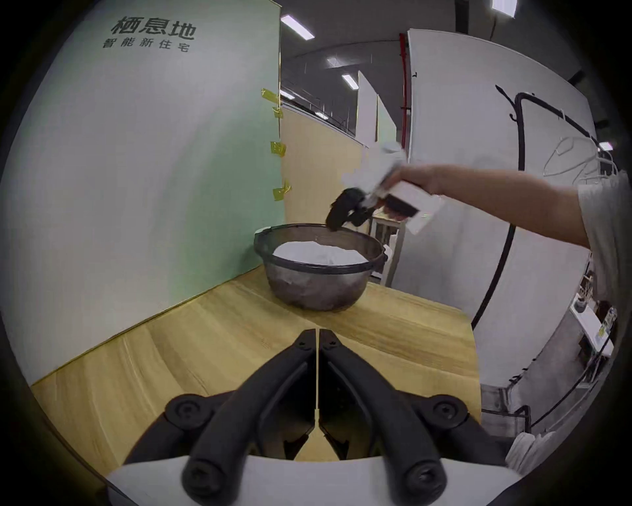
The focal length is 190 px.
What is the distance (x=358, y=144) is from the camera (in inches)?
52.35

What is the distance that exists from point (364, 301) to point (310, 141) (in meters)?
0.787

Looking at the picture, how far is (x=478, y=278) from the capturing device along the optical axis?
64.3cm

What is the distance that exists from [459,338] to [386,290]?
0.277 metres

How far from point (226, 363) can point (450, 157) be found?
1.000m

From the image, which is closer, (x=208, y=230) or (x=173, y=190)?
(x=173, y=190)

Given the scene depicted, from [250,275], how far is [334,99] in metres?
6.420

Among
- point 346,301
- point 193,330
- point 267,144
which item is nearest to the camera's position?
point 193,330

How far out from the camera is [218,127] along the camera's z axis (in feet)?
1.395

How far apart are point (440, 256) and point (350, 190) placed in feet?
2.083

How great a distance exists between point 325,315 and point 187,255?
39.7 centimetres

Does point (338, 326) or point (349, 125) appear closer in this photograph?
point (338, 326)

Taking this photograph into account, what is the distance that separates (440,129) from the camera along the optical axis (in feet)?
1.861

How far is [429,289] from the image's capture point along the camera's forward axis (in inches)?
31.37

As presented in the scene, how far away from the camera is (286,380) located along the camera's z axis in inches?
2.52

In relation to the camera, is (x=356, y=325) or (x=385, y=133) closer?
(x=356, y=325)

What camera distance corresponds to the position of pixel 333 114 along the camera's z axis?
16.711ft

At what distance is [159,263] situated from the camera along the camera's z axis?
355 millimetres

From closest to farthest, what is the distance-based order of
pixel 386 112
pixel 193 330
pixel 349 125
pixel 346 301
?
pixel 193 330 → pixel 346 301 → pixel 386 112 → pixel 349 125

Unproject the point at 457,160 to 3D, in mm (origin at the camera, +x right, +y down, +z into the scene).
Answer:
(591, -389, 575)

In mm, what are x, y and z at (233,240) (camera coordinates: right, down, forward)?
(-263, -42, 558)

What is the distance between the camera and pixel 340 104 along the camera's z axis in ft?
15.507

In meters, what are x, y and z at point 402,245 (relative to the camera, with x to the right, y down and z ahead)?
(0.403, -0.039, 0.819)
